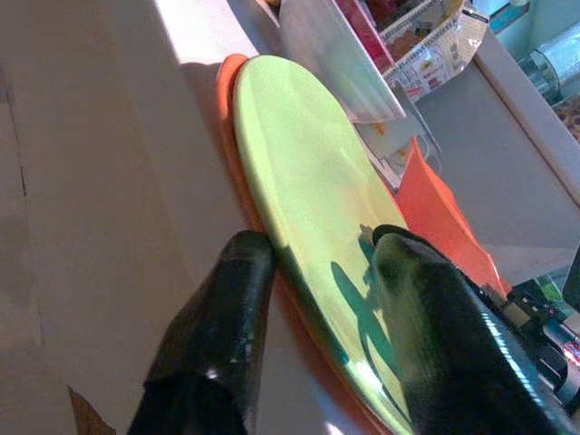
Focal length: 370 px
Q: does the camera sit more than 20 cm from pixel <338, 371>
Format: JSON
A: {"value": false}
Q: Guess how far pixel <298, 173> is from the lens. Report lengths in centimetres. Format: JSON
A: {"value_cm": 16}
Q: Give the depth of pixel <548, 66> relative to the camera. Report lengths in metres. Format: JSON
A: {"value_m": 0.64}
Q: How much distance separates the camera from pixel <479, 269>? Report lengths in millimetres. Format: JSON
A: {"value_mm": 305}
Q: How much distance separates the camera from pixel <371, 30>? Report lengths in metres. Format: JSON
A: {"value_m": 0.38}
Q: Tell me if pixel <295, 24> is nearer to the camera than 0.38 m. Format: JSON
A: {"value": true}
